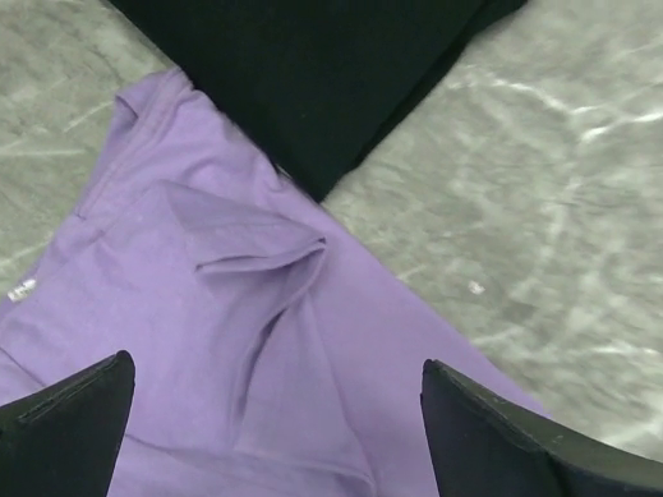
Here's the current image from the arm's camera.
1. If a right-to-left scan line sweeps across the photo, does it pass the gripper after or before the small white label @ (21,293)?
before
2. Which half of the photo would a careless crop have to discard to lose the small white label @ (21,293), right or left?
left
